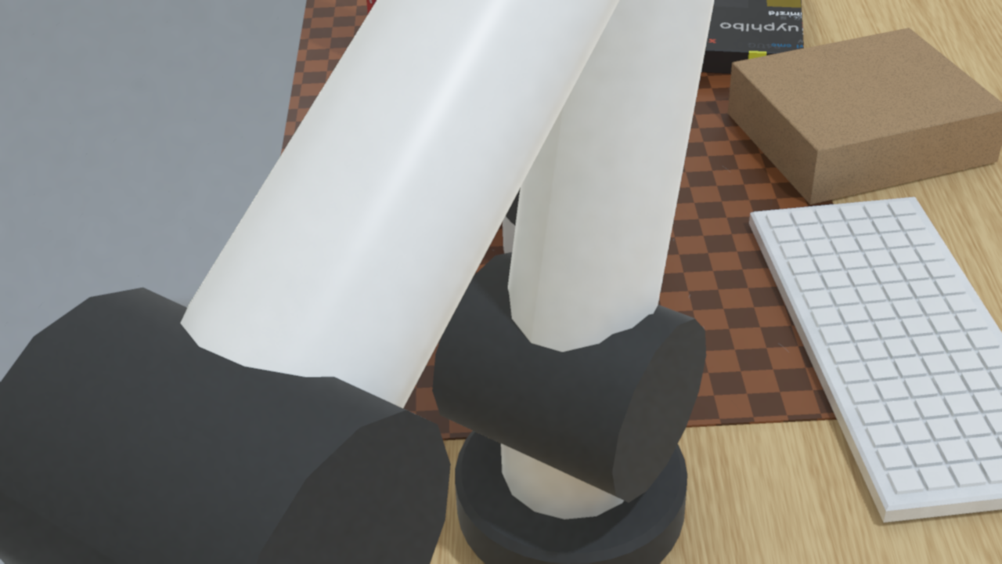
does the box at (864, 114) exceed 40 cm in distance from the camera
Reply YES or NO.
YES
How much distance separates the camera from the keyboard at (895, 350) in cm? A rough figure will do.
~85 cm
Which is nearer to the camera, would you say: point (319, 52) or point (867, 124)?
point (867, 124)
how far between the box at (864, 114) and the keyboard at (895, 350)
[cm] A rough figure will do.
~24 cm
Has point (228, 186) got more than 400 cm of space between it and the camera? Reply YES or NO.
NO
